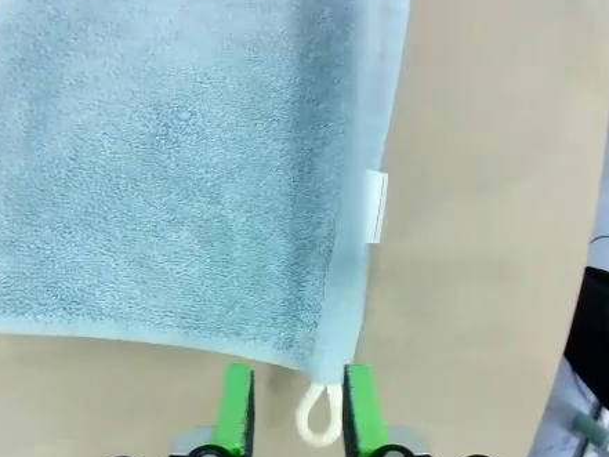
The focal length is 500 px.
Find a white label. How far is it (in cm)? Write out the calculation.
Location: (377, 181)
Endpoints: (370, 243), (377, 172)
Apparent size = √((377 - 370)² + (243 - 172)²) = 71 px
Actual size ≈ 3.1 cm
Distance from the camera = focal length · actual size / apparent size = 500 · 3.1 / 71 = 21.8 cm
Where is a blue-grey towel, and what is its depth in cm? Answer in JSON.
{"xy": [184, 93], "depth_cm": 18.9}
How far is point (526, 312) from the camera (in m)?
0.244
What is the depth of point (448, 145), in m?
0.215
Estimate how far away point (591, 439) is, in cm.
137.8
